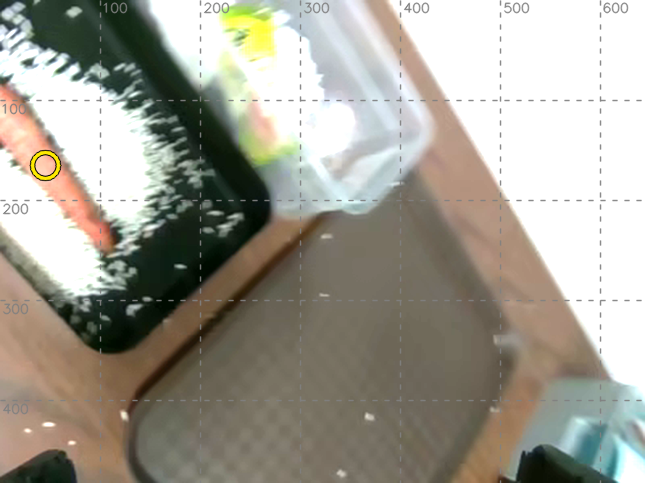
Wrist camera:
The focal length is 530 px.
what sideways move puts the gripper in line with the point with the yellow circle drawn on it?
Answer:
17.4 cm to the left
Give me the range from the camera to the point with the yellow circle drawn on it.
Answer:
36.5 cm
